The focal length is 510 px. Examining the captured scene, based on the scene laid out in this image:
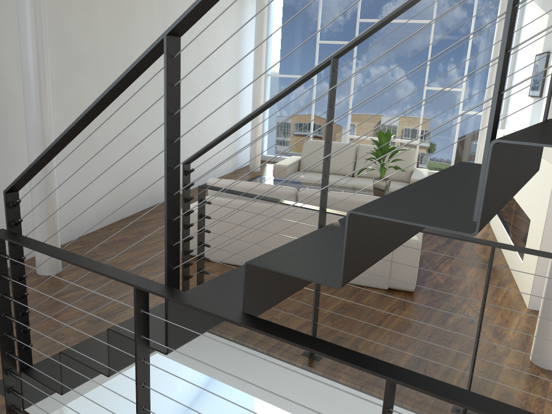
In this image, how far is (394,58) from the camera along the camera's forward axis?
711 cm

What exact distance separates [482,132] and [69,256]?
5569mm

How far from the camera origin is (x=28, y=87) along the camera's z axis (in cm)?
284

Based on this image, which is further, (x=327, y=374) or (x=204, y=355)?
(x=204, y=355)

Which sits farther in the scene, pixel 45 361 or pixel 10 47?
pixel 10 47

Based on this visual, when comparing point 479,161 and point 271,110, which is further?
point 271,110

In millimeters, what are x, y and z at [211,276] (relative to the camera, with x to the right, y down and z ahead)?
(-415, 444, 3240)

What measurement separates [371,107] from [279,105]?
1378 millimetres

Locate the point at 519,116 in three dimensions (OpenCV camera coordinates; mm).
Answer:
(2775, -1033, 5860)

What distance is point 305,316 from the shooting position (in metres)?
2.76

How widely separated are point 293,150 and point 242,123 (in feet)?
18.6

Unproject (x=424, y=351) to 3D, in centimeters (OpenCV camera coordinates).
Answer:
(72, 70, 247)

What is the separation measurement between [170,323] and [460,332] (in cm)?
185

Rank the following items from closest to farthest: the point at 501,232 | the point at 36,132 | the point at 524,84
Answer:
the point at 36,132 < the point at 501,232 < the point at 524,84

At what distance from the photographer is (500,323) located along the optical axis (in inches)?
111

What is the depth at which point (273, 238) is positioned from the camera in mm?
3324

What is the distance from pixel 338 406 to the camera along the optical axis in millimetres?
2227

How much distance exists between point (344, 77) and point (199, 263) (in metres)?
5.38

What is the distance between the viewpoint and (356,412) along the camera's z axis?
218cm

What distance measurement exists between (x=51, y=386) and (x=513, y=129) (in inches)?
233

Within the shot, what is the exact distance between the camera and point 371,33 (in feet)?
6.01

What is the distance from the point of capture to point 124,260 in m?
3.43

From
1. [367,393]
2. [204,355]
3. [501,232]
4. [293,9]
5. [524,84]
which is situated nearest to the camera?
[367,393]
